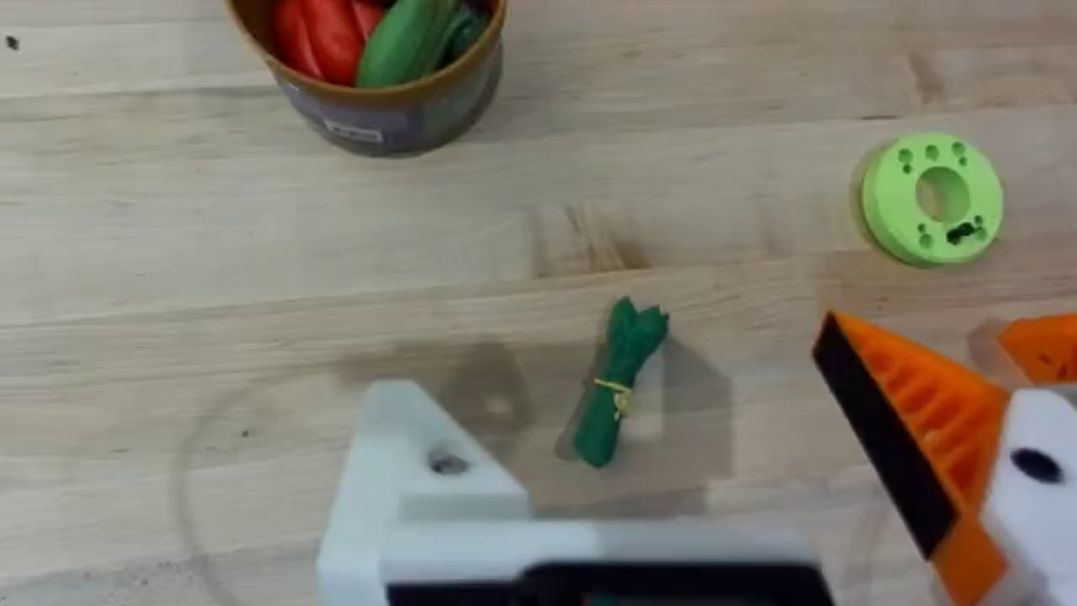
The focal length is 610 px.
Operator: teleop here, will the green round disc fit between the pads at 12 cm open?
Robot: yes
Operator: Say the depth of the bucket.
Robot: about 31.8 cm
